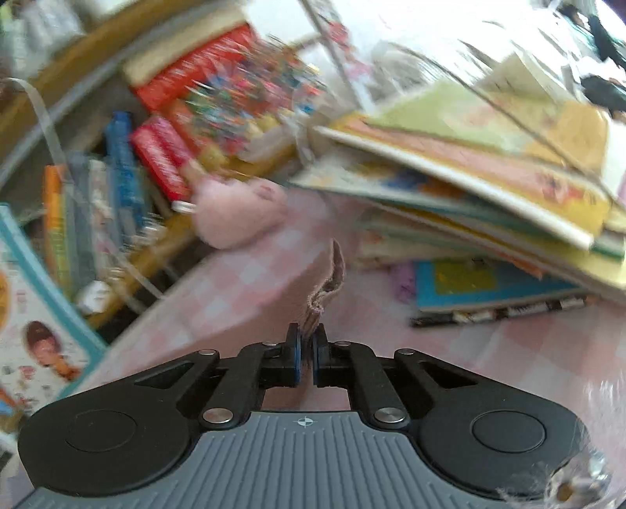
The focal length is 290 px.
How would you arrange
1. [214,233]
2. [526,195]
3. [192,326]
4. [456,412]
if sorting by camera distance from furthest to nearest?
1. [214,233]
2. [192,326]
3. [526,195]
4. [456,412]

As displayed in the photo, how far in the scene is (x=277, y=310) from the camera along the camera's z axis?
9.43 inches

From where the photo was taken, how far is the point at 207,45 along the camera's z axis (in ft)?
1.056

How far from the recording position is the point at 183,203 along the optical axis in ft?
1.033

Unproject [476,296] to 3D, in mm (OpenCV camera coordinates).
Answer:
(107, 22, 157)

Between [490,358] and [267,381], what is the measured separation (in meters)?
0.127

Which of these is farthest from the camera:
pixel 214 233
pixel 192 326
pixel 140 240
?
pixel 140 240

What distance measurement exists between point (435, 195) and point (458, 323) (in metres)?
0.079

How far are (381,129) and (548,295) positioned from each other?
181mm

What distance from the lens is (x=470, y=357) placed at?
5.57 inches

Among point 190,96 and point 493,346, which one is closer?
point 493,346

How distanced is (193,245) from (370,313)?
0.832ft

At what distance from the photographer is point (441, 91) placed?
0.768 ft

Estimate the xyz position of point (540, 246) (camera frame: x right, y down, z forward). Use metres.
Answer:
(0.111, -0.007, 0.103)

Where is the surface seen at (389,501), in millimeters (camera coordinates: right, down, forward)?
(14, 38, 33)

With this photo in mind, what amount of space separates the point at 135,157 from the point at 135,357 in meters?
0.263

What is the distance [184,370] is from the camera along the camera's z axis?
79 millimetres

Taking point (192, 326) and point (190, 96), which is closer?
point (192, 326)

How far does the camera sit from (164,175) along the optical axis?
0.369 meters

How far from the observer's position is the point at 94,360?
12.16 inches

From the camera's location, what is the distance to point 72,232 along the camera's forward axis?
1.066 ft

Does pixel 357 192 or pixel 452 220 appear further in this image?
pixel 357 192

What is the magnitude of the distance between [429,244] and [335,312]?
8.3 centimetres
